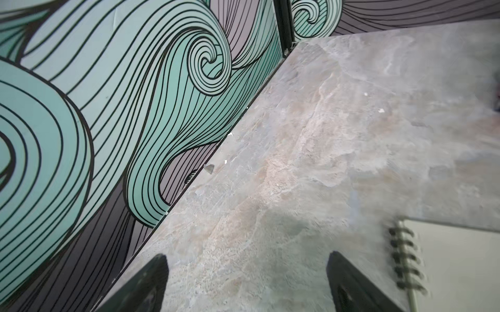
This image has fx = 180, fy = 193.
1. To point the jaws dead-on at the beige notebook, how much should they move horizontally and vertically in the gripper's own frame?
right by 159 mm and down by 41 mm
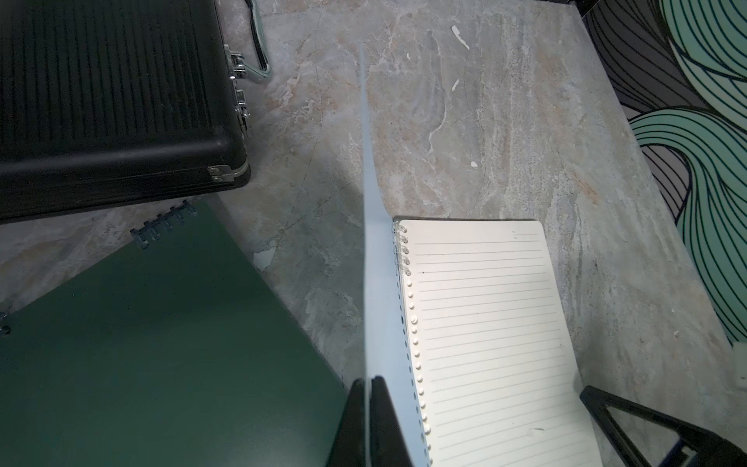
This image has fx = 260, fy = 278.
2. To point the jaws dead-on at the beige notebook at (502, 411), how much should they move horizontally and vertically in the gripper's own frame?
right by 120 mm and down by 150 mm
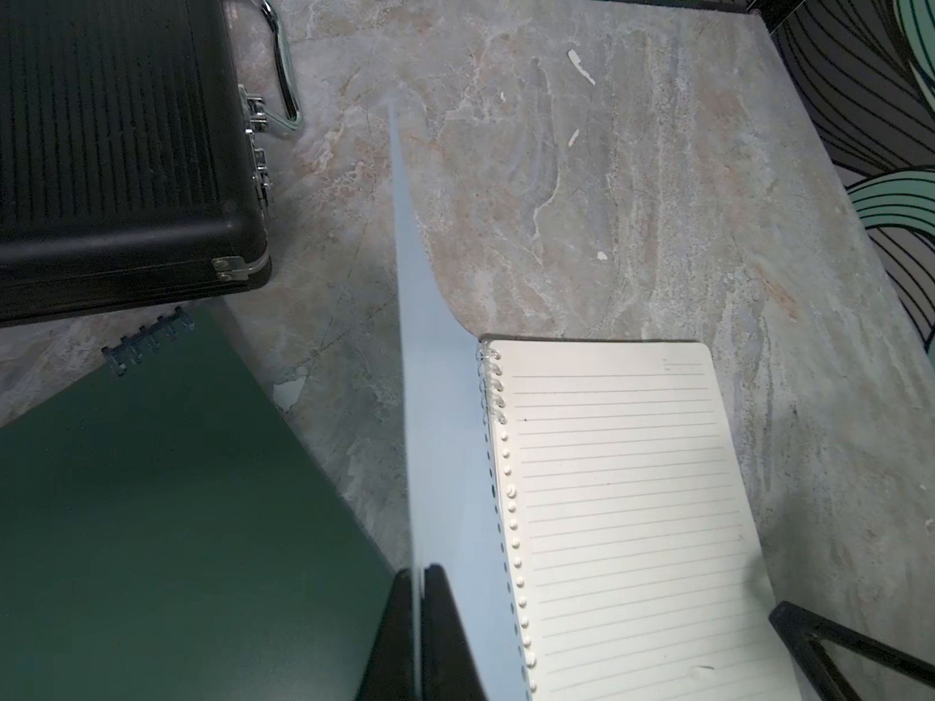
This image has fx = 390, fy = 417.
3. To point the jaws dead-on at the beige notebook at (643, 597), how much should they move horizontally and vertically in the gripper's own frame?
right by 133 mm and down by 139 mm
